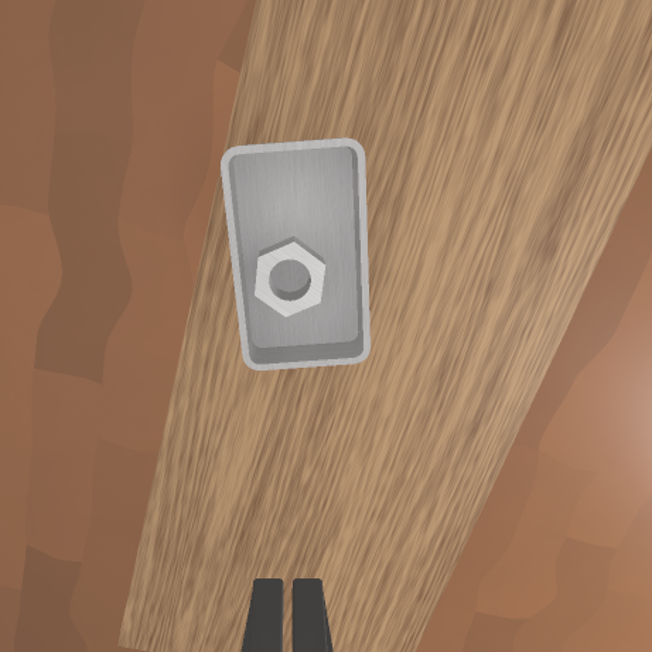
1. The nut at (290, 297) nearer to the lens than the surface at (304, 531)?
Yes
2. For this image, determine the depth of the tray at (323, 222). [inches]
13.1 in
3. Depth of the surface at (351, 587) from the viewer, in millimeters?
425 mm
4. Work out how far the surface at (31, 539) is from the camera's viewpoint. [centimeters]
39.5 cm
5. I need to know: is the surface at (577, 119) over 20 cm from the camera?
Yes
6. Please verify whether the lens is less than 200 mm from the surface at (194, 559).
No
